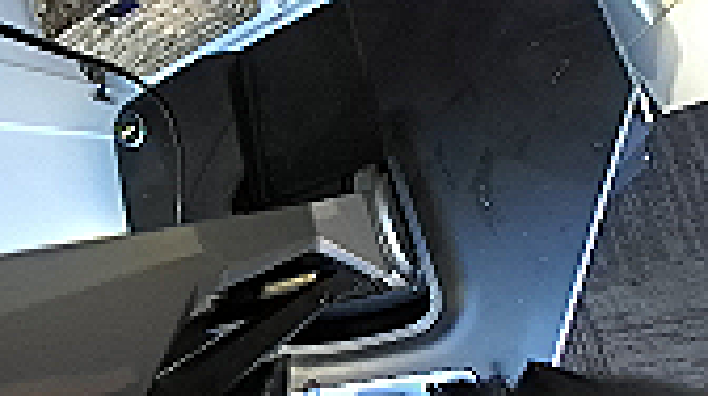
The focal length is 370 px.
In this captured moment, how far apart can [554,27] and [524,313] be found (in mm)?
279

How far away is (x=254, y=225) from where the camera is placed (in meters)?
0.19

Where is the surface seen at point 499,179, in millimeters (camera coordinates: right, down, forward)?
(155, -23, 366)

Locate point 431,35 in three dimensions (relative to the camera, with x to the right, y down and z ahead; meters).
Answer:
(0.096, -0.181, 0.399)

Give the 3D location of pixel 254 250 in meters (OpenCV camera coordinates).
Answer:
(-0.045, 0.025, 0.185)

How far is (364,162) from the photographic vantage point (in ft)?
1.46

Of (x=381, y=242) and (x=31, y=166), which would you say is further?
(x=31, y=166)

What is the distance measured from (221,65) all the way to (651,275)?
721 millimetres

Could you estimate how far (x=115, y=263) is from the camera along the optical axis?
12.0 centimetres

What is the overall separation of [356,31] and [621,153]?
0.30 metres

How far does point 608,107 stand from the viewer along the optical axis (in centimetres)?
33.5

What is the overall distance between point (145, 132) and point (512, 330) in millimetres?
543

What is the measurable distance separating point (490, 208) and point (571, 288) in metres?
0.10

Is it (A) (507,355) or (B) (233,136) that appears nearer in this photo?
(A) (507,355)

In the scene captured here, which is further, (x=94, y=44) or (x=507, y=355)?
(x=94, y=44)

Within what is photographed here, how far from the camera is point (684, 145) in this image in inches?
21.40

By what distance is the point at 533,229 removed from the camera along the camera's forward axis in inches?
13.87

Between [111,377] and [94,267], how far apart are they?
0.03 m

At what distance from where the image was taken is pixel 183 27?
641 millimetres

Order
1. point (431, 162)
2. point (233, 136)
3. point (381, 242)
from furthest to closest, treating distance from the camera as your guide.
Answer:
point (233, 136) > point (431, 162) > point (381, 242)

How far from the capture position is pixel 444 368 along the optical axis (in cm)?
37.4

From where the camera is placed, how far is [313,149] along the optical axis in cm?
47.4

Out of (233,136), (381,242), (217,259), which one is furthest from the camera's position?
(233,136)
